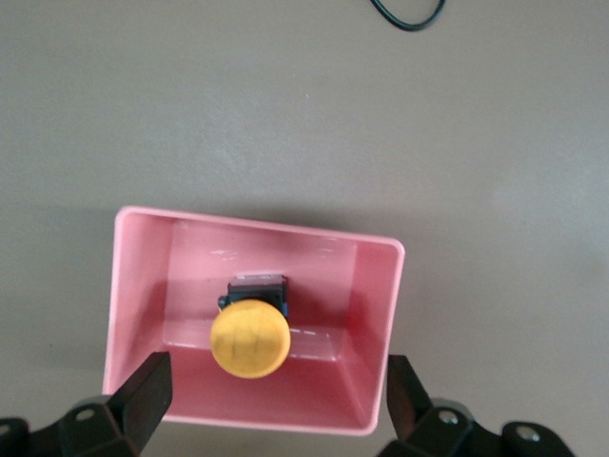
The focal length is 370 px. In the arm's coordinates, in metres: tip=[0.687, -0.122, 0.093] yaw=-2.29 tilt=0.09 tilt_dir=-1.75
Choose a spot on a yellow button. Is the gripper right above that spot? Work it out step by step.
Yellow button: at (250, 332)
Spot straight below the gripper: (282, 349)
Offset right in the picture ≈ -0.015 m
Offset up in the picture ≈ 0.009 m
Picture right, in the arm's axes = (cos(yaw), sin(yaw)) = (cos(-2.29), sin(-2.29)) = (-0.659, -0.752)
Picture up, in the arm's axes = (-sin(yaw), cos(yaw)) = (0.752, -0.659)
Move = offset right · picture right + offset up · picture up = -0.015 · (-0.659, -0.752) + 0.009 · (0.752, -0.659) = (0.017, 0.005) m
New position = tip + move = (0.687, -0.122) + (0.017, 0.005) = (0.704, -0.117) m
Distance to move = √(0.017² + 0.005²) = 0.018 m
Lined up (within 0.02 m)? 0.018 < 0.02, so yes
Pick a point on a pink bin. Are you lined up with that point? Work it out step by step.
Pink bin: at (176, 259)
Spot straight below the gripper: (282, 349)
Offset right in the picture ≈ -0.069 m
Offset up in the picture ≈ 0.035 m
Picture right, in the arm's axes = (cos(yaw), sin(yaw)) = (cos(-2.29), sin(-2.29)) = (-0.659, -0.752)
Picture up, in the arm's axes = (-sin(yaw), cos(yaw)) = (0.752, -0.659)
Move = offset right · picture right + offset up · picture up = -0.069 · (-0.659, -0.752) + 0.035 · (0.752, -0.659) = (0.072, 0.029) m
New position = tip + move = (0.687, -0.122) + (0.072, 0.029) = (0.759, -0.093) m
Distance to move = √(0.072² + 0.029²) = 0.078 m
Lined up (within 0.02 m)? 0.078 ≥ 0.02, so no
